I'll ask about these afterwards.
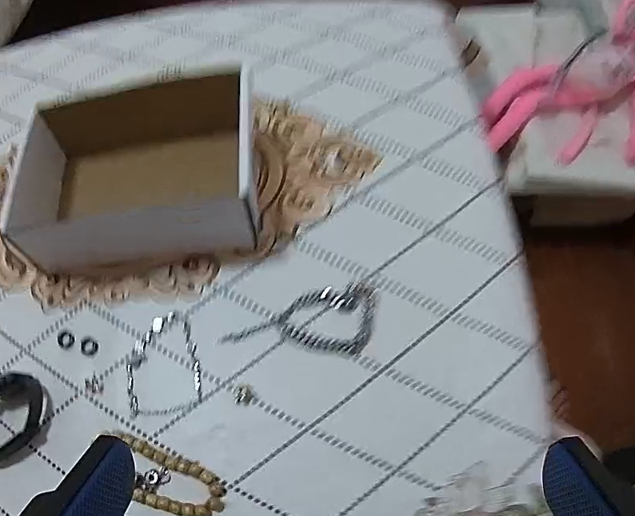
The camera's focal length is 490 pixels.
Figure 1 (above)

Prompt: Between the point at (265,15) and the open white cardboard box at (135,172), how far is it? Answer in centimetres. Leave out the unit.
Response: 23.1

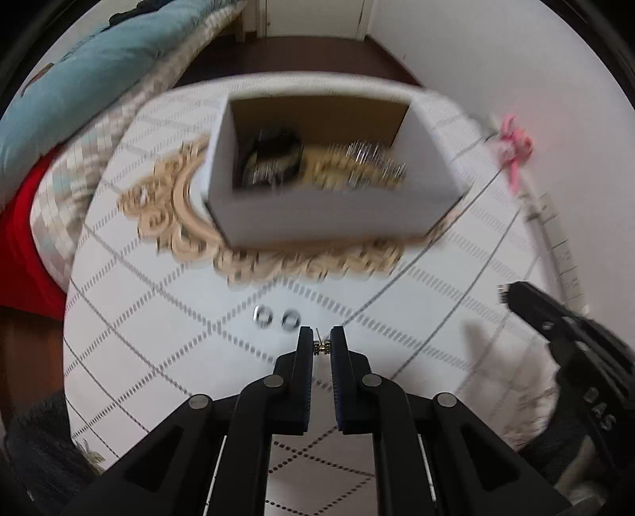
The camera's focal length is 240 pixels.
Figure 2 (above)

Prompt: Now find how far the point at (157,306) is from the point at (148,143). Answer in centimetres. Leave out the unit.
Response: 22.1

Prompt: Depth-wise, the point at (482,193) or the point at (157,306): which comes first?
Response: point at (157,306)

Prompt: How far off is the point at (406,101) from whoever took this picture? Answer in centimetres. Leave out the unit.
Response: 18.7

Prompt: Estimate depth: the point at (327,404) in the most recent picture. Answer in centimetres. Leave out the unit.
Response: 15.9

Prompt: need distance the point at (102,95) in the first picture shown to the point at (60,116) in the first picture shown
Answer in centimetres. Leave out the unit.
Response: 4.5

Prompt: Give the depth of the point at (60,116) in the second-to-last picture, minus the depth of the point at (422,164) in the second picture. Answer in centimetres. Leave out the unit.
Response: 16.2

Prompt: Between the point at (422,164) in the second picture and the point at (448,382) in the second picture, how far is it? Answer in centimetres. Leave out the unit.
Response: 19.6

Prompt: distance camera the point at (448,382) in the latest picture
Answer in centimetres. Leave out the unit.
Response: 17.0

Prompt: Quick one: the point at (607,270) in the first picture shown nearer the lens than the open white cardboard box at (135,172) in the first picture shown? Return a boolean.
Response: False

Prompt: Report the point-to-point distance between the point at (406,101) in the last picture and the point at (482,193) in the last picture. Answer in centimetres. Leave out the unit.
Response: 15.3

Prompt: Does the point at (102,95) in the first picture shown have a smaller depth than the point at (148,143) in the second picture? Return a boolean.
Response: False

